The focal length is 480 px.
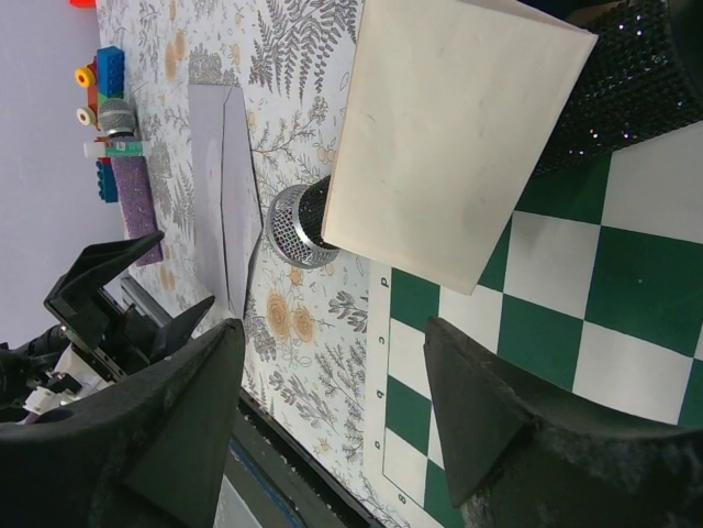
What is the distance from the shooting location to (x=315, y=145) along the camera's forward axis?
0.317m

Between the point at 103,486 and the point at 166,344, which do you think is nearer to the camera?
the point at 103,486

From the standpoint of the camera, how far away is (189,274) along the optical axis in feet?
1.914

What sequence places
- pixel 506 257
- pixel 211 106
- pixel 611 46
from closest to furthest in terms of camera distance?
pixel 611 46 < pixel 506 257 < pixel 211 106

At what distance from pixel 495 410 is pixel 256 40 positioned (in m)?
0.352

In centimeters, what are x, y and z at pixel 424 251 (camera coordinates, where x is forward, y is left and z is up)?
(18.0, -2.7, 0.5)

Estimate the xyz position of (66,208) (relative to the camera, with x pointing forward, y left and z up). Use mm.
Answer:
(895, 551, 107)

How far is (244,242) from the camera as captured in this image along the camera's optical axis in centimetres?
43.4

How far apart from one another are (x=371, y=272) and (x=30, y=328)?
89.3cm

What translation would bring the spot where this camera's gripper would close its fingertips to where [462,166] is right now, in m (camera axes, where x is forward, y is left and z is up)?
(0.009, -0.042, 0.052)

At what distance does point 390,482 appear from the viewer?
0.304 meters

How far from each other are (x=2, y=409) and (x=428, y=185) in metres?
0.470

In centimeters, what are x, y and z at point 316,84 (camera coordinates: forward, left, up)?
(30.5, 2.2, 11.5)

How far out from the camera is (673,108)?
126 mm

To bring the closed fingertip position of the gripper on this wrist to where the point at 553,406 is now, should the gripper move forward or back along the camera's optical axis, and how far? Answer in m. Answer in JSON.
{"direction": "back", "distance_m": 0.070}

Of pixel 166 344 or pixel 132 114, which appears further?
pixel 132 114

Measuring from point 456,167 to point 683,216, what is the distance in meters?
0.073

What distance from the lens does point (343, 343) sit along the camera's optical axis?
32.5 centimetres

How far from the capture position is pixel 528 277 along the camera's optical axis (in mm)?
202

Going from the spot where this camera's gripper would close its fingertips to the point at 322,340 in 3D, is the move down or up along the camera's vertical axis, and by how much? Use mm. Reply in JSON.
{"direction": "down", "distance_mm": 36}

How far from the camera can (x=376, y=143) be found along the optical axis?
165mm

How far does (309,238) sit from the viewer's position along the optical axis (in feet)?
0.865

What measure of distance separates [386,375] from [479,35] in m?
0.203

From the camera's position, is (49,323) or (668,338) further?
(49,323)

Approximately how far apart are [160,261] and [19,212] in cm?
38.2

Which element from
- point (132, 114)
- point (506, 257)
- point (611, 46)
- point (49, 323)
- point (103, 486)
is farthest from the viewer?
point (49, 323)

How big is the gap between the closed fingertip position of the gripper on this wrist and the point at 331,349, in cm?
19.6
